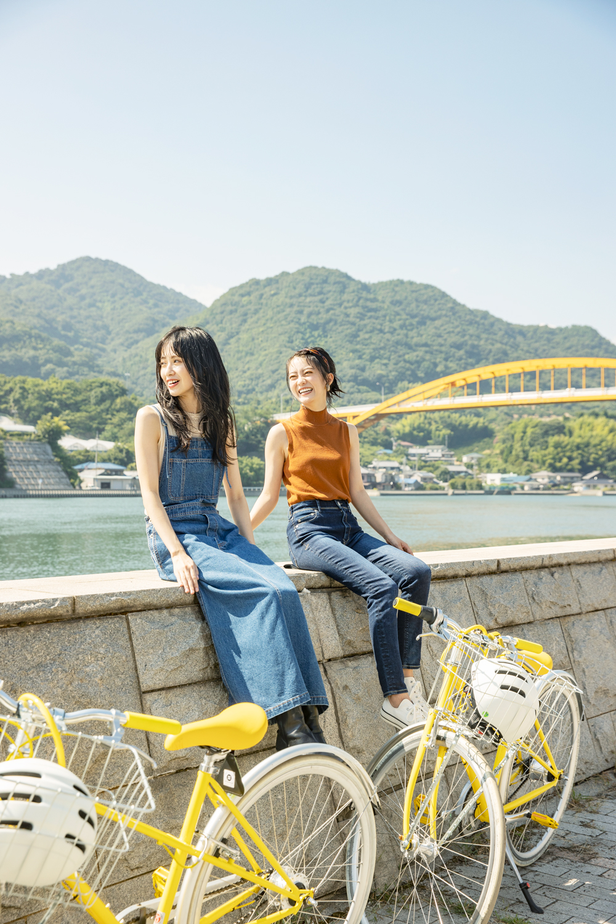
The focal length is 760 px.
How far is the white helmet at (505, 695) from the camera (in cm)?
209.6
